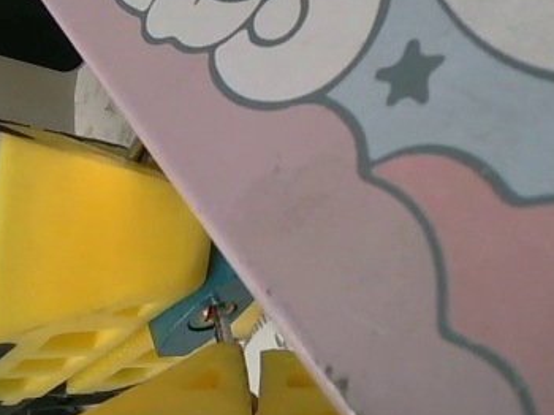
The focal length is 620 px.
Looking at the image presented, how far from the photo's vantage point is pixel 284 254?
6.8 centimetres

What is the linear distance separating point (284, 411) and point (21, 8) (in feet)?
0.411

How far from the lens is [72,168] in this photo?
0.096 metres

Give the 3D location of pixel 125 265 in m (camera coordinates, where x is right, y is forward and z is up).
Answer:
(-0.023, 0.095, -0.009)

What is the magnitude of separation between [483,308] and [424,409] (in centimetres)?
1.0

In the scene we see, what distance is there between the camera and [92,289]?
3.70 inches

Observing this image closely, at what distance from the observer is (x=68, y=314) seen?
0.094m

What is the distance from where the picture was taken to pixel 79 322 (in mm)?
97

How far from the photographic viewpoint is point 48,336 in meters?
0.098

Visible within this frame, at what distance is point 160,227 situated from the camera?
3.76 inches

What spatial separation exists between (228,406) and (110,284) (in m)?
0.030

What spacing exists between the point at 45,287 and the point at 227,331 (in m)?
0.038

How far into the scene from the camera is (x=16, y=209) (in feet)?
0.313

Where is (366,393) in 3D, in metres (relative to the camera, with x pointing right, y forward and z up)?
(0.008, 0.059, -0.017)

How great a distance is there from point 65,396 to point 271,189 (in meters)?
0.099

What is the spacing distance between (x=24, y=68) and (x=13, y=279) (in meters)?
0.086

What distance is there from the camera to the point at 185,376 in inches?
3.26

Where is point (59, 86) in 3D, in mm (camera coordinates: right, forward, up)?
(-61, 168, 34)
